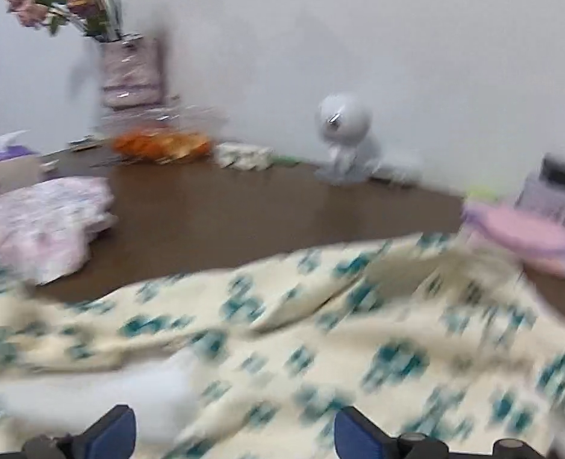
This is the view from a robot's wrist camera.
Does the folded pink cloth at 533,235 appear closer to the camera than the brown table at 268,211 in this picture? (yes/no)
Yes.
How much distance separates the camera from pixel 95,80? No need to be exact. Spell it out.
One hundred five centimetres.
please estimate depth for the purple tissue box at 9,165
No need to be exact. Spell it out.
Fifty-eight centimetres.
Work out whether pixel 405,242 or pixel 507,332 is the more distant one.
Pixel 405,242.
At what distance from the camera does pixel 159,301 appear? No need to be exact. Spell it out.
Twenty-nine centimetres.
